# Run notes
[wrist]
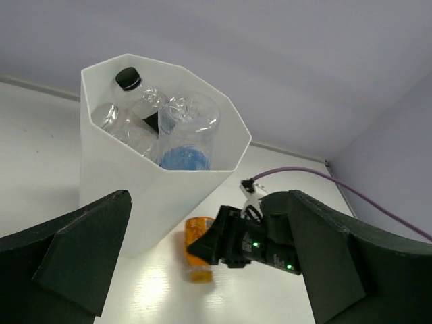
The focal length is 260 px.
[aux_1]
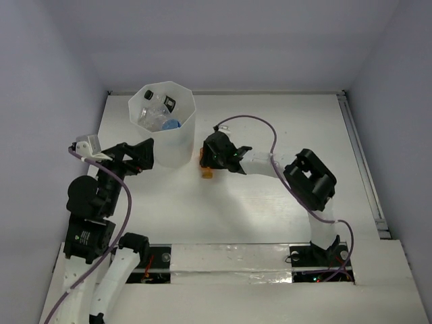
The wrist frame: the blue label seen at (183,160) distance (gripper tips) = 0.187m
